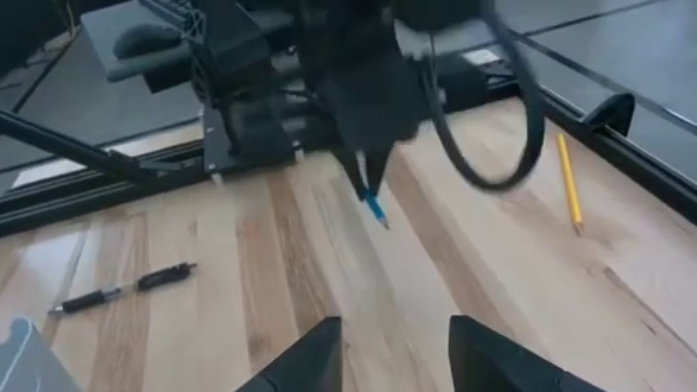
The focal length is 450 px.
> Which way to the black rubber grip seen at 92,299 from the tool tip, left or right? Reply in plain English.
Left, as far as I can tell.
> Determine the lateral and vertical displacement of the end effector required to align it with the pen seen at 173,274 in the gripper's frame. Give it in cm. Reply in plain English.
Move the gripper 18.7cm left and 11.9cm down.
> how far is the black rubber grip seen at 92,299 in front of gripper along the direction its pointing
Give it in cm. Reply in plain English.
Estimated 29.7cm.
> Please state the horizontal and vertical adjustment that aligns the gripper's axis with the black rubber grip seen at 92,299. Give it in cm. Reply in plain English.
It's 26.3cm left and 13.9cm down.
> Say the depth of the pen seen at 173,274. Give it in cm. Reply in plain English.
I'd say 44.5cm.
